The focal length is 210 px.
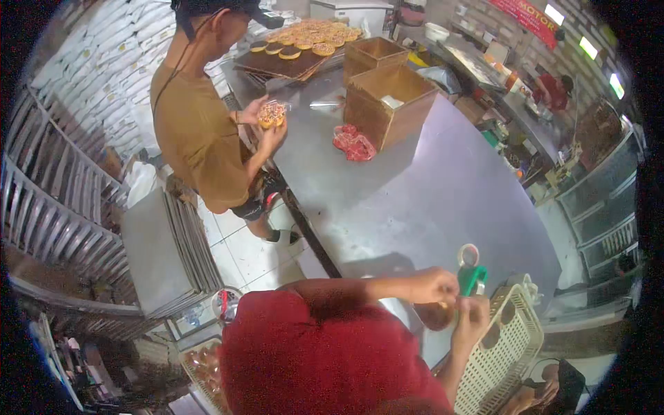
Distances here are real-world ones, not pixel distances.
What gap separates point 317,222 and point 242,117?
1.505ft

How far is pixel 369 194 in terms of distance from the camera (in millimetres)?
731

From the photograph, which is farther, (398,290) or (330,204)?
(330,204)

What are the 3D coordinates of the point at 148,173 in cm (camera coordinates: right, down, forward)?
(-144.8, -25.9, 120.7)

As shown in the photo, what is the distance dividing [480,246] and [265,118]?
3.083 feet

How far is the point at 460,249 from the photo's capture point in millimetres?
666

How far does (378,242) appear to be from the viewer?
0.67 m

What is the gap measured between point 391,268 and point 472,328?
0.36m

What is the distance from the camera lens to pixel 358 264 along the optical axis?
0.65 meters

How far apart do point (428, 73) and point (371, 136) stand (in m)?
1.43

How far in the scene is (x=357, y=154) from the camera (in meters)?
0.77

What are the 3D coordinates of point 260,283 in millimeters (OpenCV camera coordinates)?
(-494, 538, 1371)

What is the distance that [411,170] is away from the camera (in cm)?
76.0

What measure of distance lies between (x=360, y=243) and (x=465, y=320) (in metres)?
0.41

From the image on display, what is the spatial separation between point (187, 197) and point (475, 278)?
183.1 cm

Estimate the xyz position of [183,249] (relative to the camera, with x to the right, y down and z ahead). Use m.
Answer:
(-0.842, 0.247, 0.983)

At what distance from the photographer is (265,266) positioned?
56.32 inches

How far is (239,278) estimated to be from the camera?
1334 millimetres

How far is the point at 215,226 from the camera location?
1.49 meters
